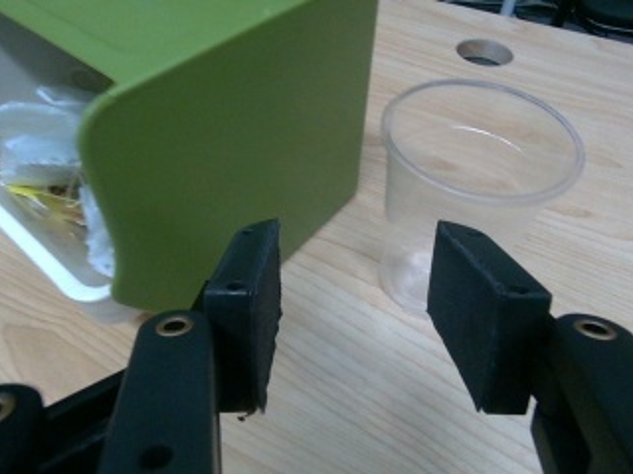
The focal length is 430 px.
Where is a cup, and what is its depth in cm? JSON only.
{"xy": [485, 149], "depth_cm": 18.9}
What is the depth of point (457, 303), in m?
0.089
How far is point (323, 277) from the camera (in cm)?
22.4
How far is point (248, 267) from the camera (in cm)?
8.1
